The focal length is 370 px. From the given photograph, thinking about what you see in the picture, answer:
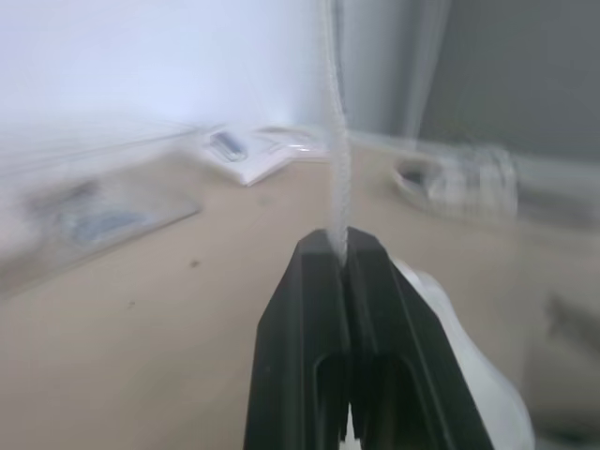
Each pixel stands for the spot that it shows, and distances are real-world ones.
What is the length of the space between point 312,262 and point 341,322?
15 mm

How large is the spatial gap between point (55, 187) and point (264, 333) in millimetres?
461

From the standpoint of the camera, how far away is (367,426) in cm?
6.5

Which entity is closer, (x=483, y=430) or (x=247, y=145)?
(x=483, y=430)

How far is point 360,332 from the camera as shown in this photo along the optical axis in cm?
6.3

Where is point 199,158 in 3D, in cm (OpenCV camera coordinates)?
(-15.4, -9.5, 55.0)

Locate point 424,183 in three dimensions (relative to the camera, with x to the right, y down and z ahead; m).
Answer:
(0.154, -0.050, 0.467)

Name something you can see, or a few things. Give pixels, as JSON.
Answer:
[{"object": "strap", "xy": [335, 141]}]

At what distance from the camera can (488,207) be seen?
45.4cm

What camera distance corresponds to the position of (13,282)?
0.29 metres

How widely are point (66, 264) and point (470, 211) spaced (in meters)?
0.44

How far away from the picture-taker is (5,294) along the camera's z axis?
0.918ft

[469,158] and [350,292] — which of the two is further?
[469,158]

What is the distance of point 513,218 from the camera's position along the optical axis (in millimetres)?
441

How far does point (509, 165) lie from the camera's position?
438 millimetres

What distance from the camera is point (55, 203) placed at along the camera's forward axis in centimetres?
40.2

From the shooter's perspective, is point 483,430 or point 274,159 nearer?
point 483,430

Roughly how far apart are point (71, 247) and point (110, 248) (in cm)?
3.4
